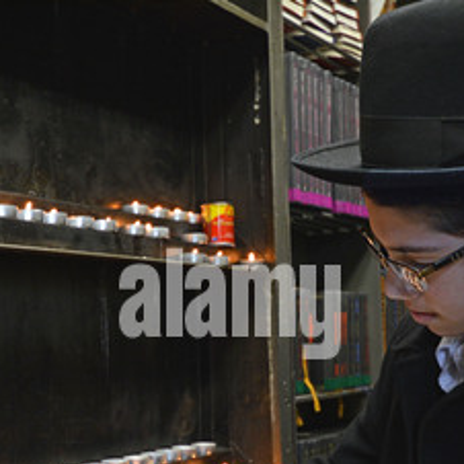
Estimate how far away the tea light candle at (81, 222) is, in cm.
164.0
